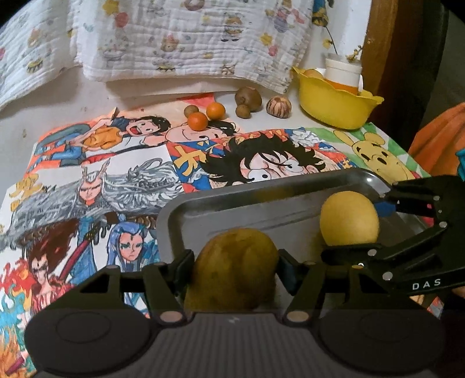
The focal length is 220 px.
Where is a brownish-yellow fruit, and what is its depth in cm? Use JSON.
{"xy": [233, 273], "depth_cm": 11.3}
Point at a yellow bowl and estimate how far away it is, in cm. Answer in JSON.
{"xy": [338, 108], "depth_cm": 37.3}
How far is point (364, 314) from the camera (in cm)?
5.3
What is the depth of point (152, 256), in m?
0.167
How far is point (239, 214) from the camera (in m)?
0.216
